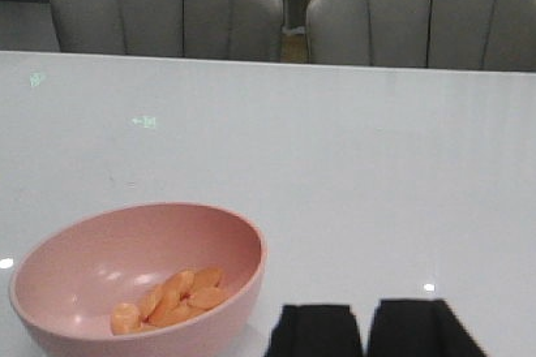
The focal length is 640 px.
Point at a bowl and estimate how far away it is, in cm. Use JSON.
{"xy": [108, 258], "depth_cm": 39.6}
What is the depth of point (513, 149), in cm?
65.2
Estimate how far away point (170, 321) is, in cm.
37.6
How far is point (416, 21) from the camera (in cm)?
131.7
